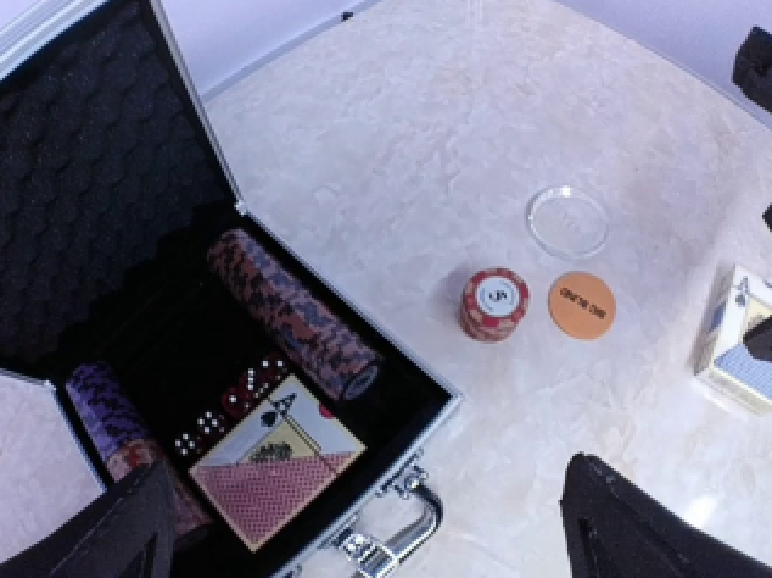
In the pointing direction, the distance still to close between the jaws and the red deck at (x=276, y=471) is 10.7cm.
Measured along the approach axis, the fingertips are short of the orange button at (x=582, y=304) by 18.8cm.
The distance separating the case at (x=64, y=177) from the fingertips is 21.2cm.
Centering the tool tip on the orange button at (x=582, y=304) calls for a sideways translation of 15.0cm to the right.
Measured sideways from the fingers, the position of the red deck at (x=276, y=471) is 4.8cm to the left.
